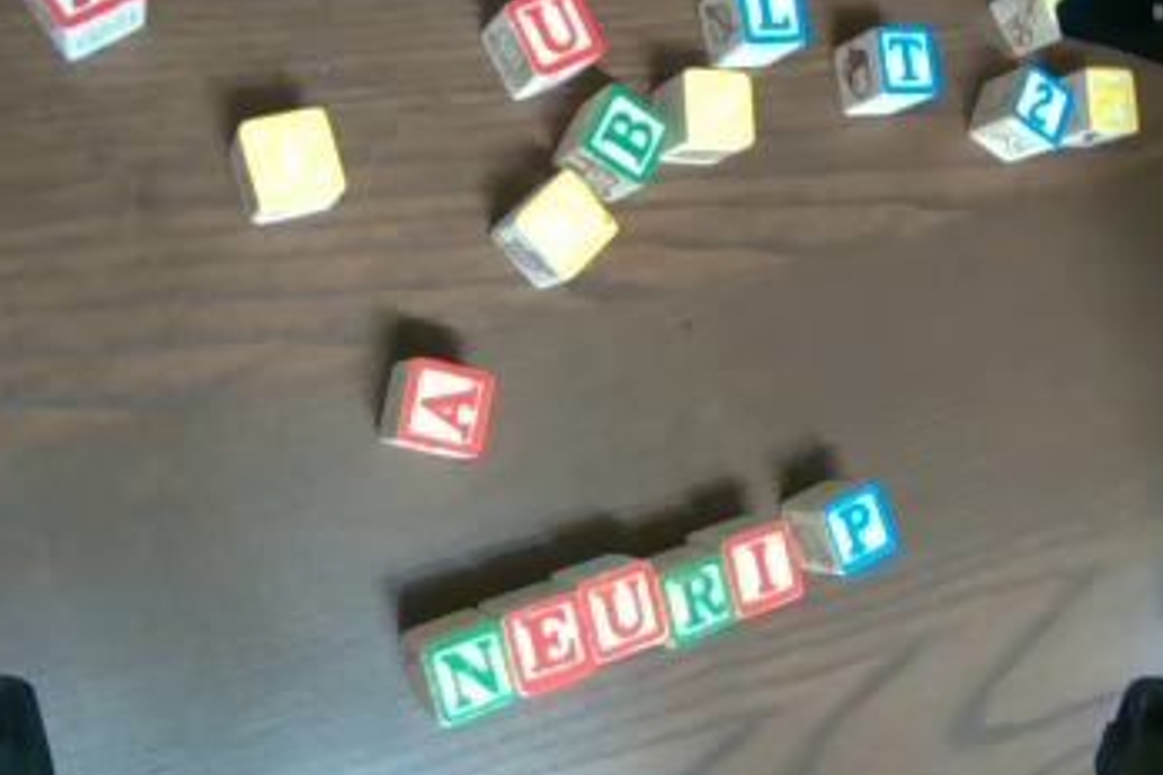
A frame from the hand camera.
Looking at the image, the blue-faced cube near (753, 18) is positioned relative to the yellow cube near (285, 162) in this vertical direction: up.
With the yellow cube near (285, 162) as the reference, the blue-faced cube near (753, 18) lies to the right in the picture.
